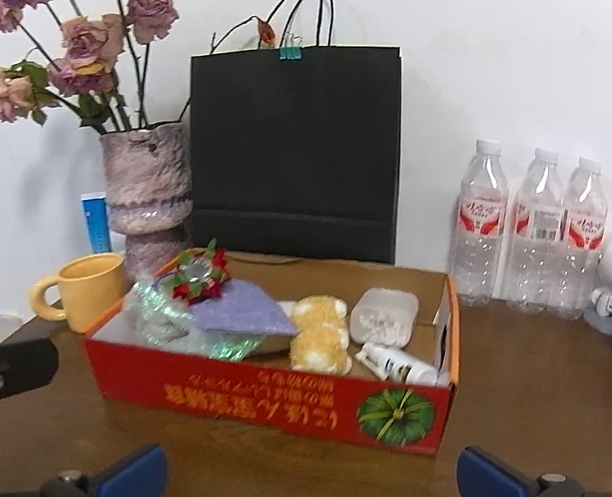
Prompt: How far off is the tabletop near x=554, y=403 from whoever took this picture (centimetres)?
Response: That's 37.1 centimetres.

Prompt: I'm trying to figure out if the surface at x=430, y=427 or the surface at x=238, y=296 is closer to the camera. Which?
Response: It looks like the surface at x=430, y=427 is nearer.

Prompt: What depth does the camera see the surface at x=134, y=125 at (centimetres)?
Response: Estimated at 66.2 centimetres.

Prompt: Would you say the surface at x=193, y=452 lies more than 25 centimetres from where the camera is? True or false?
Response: True

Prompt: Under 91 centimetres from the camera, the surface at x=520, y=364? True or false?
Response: True

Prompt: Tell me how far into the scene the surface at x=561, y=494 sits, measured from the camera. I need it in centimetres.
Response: I'd estimate 6.9 centimetres.

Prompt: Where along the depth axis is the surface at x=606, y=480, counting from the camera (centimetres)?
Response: It's 26.8 centimetres away.

